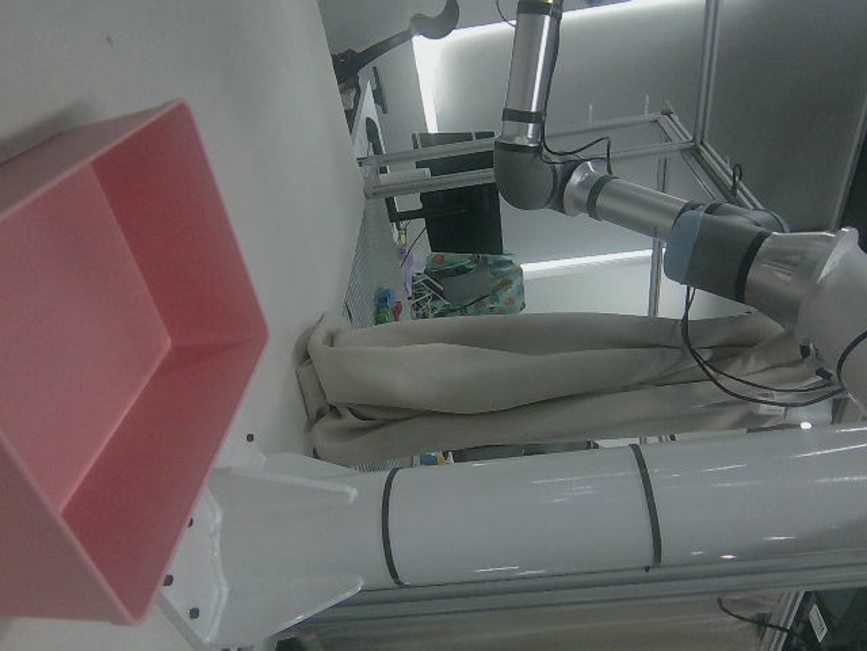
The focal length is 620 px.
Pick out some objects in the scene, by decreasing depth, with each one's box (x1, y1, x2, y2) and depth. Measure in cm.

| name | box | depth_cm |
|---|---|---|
| beige cloth | [298, 313, 814, 465] | 97.7 |
| pink plastic box | [0, 103, 267, 624] | 57.4 |

